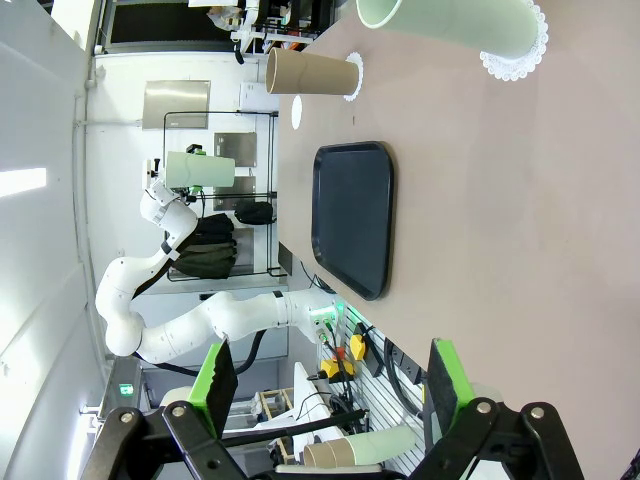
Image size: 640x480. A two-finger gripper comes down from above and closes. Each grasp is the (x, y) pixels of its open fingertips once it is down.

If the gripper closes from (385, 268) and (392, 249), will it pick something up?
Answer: No

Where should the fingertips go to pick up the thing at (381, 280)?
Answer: [[372, 282], [372, 306]]

